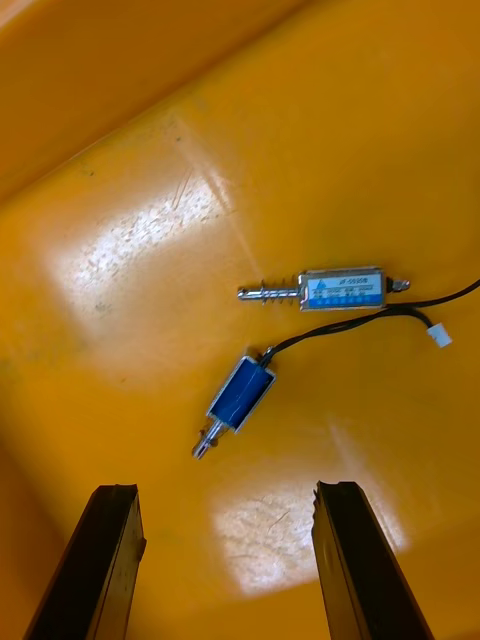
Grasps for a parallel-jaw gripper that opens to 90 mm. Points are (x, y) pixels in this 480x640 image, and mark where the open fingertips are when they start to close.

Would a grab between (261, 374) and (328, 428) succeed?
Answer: No

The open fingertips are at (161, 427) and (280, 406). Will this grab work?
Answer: No

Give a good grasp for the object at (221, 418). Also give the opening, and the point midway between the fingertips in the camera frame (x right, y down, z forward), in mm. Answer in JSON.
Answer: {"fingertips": [[195, 375], [270, 425]], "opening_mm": 38, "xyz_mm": [1, 38, 166]}

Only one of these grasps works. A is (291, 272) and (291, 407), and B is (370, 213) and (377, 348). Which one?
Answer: B

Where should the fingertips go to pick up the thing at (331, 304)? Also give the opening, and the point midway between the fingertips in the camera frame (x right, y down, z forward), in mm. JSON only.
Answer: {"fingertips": [[336, 237], [336, 332]], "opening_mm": 37, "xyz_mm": [41, -9, 150]}

